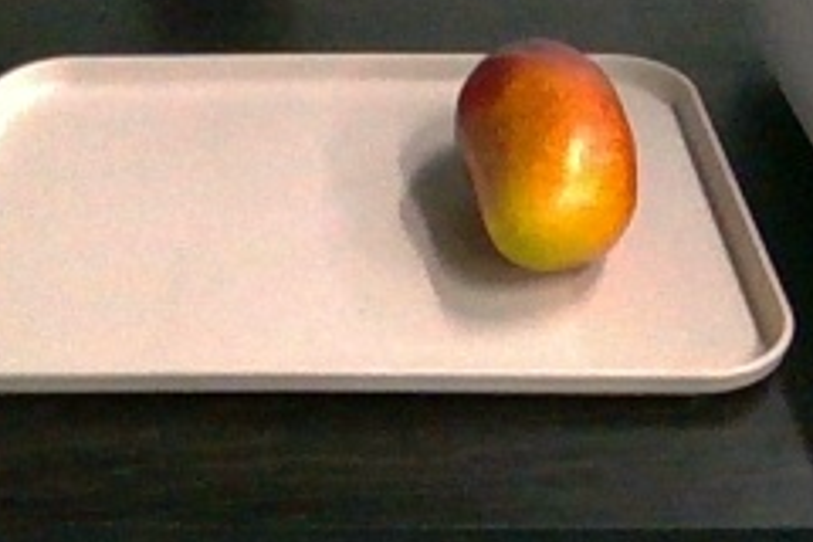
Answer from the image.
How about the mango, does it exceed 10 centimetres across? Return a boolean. False
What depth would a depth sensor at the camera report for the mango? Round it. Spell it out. Forty-seven centimetres.
